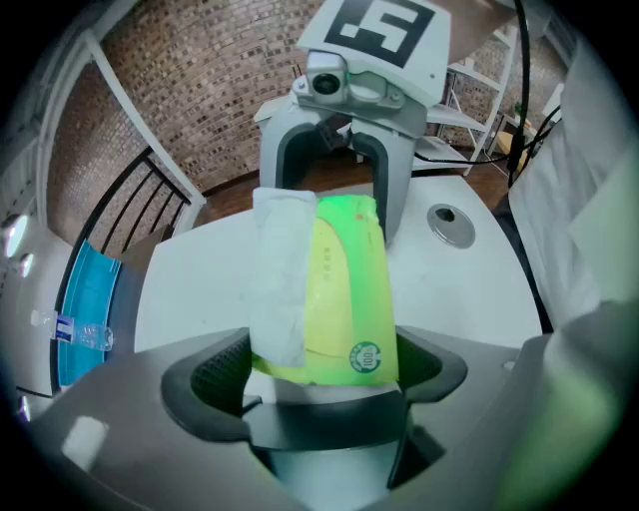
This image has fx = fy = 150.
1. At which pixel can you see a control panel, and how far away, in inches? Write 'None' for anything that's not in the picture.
None
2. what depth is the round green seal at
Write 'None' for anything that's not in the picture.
3.2 in
